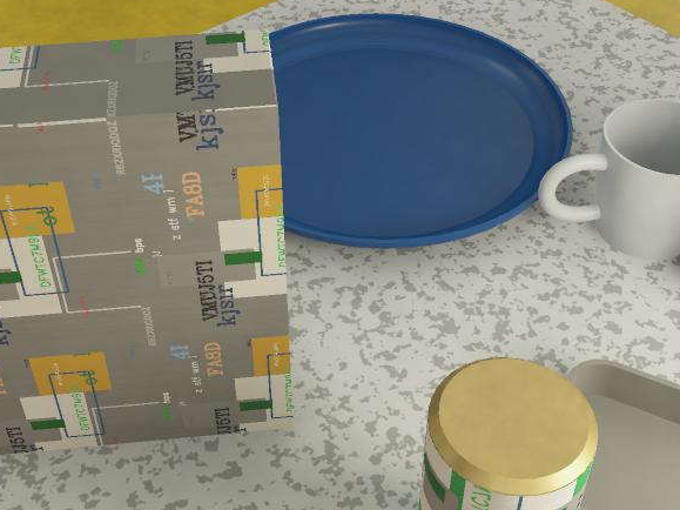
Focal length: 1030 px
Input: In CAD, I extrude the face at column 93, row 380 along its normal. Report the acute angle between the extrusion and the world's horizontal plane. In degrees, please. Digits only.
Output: 0
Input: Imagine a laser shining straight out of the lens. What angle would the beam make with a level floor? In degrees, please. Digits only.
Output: 44
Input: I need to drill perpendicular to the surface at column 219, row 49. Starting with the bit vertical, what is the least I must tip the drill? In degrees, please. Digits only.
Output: 0
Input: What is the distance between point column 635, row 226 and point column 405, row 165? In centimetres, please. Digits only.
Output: 15.9
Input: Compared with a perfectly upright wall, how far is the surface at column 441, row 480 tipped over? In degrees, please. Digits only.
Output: 0
